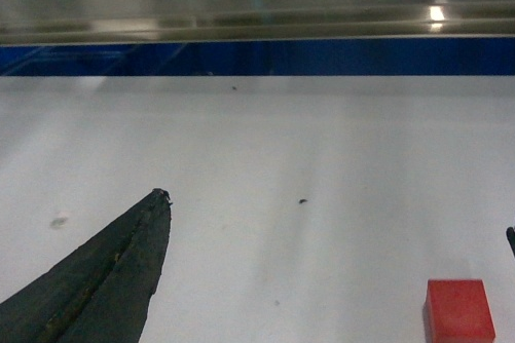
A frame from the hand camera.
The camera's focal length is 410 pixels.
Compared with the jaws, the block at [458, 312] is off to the right.
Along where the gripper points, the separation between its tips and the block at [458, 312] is 3.0in.
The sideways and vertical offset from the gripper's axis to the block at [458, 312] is 3.2in right and 6.1in down.
